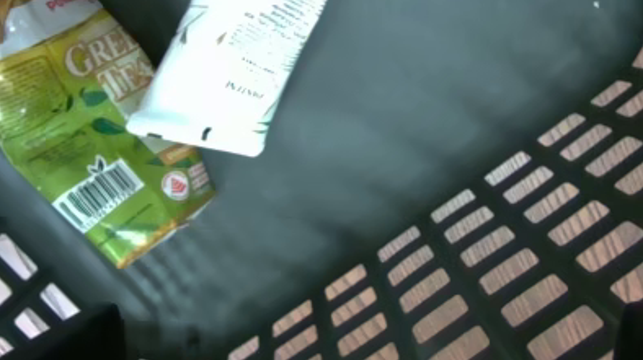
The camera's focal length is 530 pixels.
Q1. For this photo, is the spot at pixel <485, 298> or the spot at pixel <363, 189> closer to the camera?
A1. spot at pixel <485, 298>

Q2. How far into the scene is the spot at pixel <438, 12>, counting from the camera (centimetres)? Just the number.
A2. 28.3

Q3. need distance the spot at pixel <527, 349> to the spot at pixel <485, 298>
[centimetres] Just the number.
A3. 3.5

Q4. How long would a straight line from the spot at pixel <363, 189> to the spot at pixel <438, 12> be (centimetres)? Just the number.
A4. 10.9

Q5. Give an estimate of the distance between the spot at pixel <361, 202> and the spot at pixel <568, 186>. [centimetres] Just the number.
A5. 11.6

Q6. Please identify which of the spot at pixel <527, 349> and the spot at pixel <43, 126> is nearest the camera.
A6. spot at pixel <527, 349>

